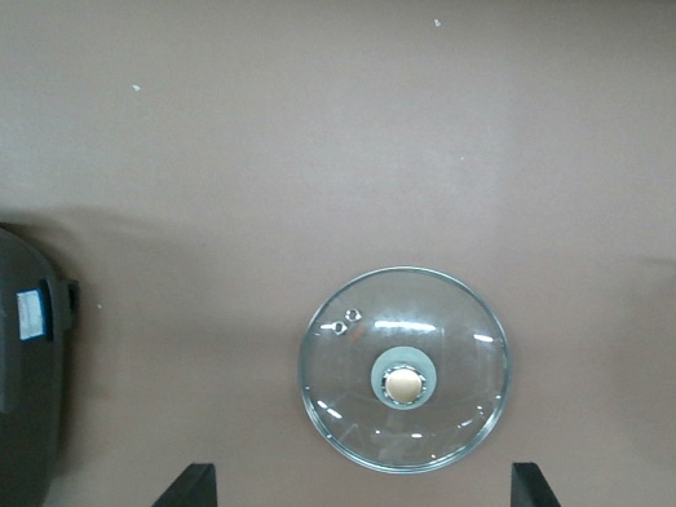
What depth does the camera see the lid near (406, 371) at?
53.5 centimeters

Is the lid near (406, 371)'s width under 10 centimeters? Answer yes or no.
no

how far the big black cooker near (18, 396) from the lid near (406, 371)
36.8 centimeters

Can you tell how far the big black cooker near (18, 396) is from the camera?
45.8 centimeters

